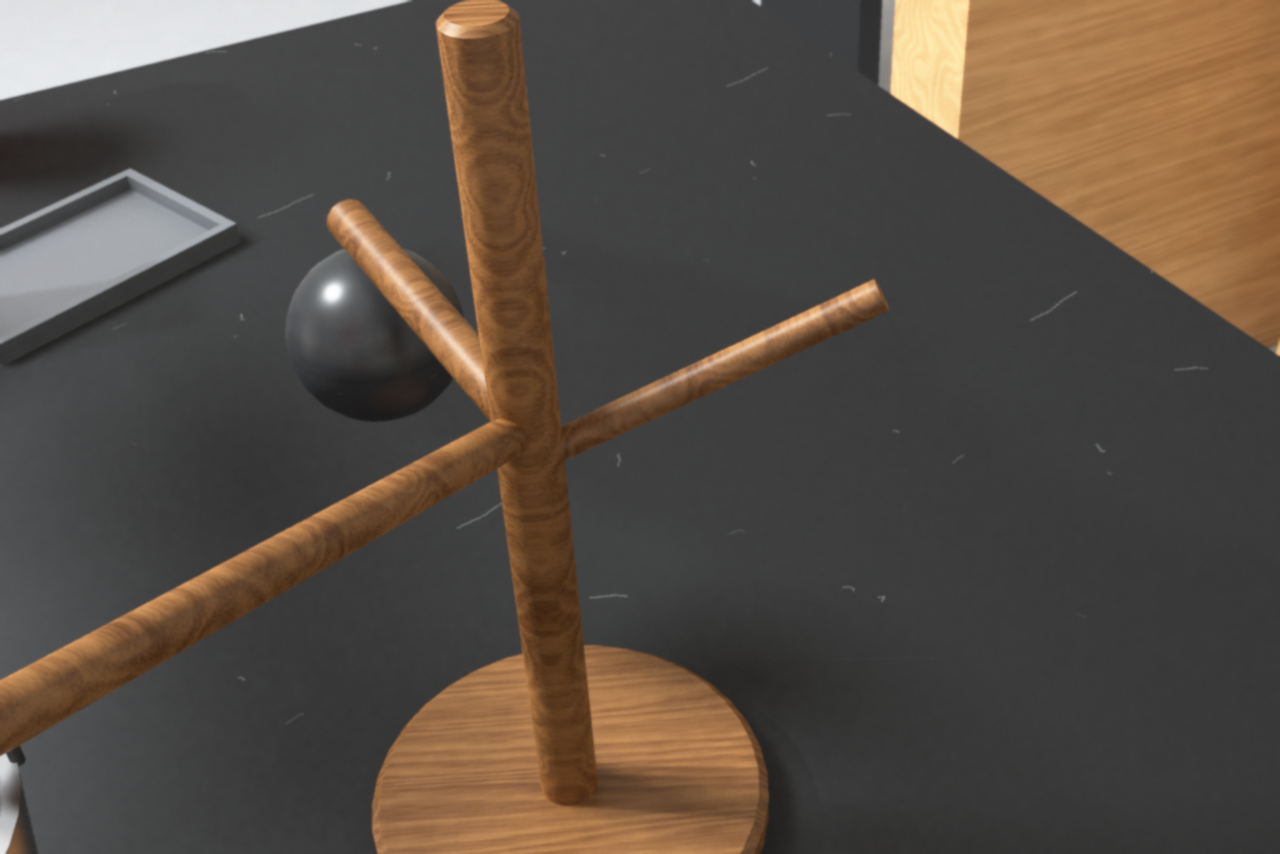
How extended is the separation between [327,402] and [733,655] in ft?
0.588

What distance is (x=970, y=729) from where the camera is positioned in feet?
1.780

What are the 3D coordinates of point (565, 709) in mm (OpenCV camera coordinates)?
(-23, 86, 480)

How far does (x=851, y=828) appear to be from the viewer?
51.3 centimetres

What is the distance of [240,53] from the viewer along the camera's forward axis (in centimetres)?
100.8

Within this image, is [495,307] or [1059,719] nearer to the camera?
[495,307]

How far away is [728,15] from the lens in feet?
3.332

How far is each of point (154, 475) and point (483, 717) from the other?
219mm

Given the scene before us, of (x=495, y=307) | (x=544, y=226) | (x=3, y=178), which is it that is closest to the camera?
(x=495, y=307)

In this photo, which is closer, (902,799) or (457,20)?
(457,20)

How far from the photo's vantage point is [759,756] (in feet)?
1.713

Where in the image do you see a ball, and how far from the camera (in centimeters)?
(362, 343), 47.8 centimeters

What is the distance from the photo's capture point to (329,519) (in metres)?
0.345

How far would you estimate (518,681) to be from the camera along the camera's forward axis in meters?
0.552

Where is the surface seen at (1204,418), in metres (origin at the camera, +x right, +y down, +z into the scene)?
(0.239, -0.004, 0.669)

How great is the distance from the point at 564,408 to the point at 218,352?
174 millimetres

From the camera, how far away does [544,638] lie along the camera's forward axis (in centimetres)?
46.1

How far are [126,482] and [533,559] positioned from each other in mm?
298
